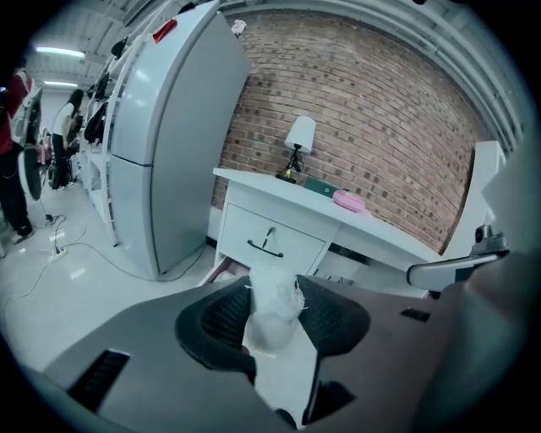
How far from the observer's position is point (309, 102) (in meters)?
0.690

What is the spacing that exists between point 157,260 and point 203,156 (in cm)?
69.6

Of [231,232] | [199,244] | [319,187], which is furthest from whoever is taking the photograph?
[199,244]

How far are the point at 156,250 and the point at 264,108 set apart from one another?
1.165 m

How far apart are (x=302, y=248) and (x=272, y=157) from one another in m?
0.708

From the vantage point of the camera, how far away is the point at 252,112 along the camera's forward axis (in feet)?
2.588

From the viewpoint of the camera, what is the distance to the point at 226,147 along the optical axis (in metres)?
0.900

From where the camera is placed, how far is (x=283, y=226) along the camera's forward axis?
1.157 ft

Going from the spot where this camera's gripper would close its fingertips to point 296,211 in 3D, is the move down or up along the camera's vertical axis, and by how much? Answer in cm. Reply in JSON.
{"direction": "up", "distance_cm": 6.4}

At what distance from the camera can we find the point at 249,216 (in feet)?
1.218

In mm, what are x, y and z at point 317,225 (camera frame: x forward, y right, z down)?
(325, 123, 27)

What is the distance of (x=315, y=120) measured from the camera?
718 millimetres

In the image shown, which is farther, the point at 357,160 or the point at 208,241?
the point at 208,241

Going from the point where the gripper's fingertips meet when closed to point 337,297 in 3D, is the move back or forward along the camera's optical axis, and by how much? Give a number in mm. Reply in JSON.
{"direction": "back", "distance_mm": 55}

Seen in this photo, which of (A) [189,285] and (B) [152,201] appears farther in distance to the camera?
(A) [189,285]

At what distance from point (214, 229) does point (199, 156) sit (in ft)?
2.120

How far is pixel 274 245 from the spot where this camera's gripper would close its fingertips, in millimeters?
271

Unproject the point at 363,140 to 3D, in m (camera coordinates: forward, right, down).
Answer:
(0.681, 0.624, -0.502)

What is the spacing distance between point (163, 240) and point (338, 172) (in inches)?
46.48

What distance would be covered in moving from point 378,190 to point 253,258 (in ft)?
3.079

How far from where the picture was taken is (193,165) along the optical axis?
2.129ft

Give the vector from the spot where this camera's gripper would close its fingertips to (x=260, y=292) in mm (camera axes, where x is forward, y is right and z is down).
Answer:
(-21, -16, 6)

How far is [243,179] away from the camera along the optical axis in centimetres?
28.6

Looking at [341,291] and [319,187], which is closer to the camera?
[341,291]

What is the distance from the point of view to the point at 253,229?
381mm

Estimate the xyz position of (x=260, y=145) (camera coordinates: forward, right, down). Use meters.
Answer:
(0.845, -0.070, -0.501)

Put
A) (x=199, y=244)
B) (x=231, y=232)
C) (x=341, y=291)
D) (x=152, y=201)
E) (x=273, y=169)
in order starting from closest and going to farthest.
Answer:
(x=341, y=291)
(x=231, y=232)
(x=152, y=201)
(x=273, y=169)
(x=199, y=244)
